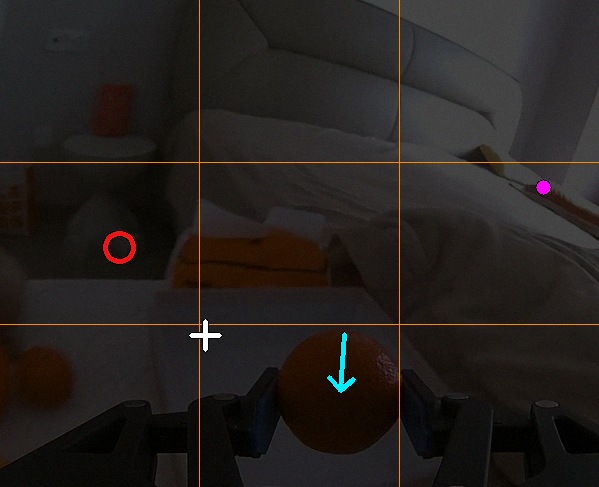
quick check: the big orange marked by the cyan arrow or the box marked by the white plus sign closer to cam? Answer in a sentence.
The big orange is closest.
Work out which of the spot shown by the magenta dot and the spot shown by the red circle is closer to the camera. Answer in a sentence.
The nearer one is the spot shown by the red circle.
